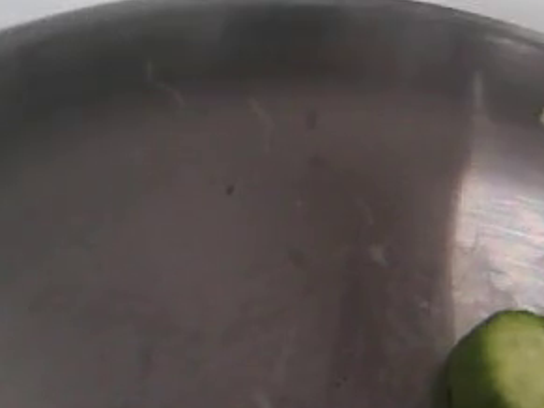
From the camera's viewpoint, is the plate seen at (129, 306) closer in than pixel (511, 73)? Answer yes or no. yes
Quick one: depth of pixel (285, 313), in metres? about 0.134 metres
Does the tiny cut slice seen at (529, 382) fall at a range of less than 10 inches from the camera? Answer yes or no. yes
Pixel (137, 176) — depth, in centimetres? about 13.8 centimetres
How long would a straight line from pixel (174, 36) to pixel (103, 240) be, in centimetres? about 3.6 centimetres
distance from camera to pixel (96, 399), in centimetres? about 11.9 centimetres
